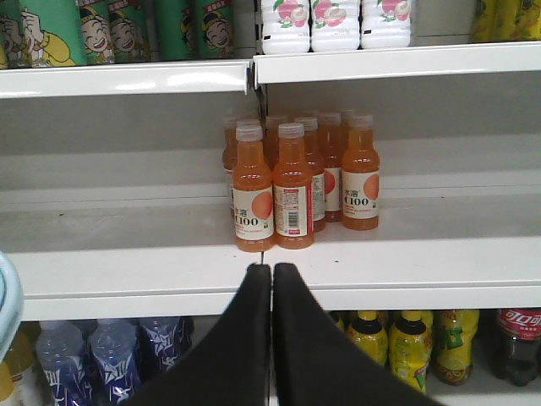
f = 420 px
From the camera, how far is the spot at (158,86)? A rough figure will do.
I'd estimate 47cm.

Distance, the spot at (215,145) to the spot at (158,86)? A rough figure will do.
Just about 39cm.

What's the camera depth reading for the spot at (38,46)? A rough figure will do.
The camera is 50cm from the spot at (38,46).

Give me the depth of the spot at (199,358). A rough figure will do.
That's 7cm.

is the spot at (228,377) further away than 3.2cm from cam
yes

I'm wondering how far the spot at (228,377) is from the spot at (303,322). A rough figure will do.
Somewhere around 2cm.

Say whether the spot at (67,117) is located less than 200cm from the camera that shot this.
yes

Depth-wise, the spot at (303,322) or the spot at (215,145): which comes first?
The spot at (303,322) is in front.

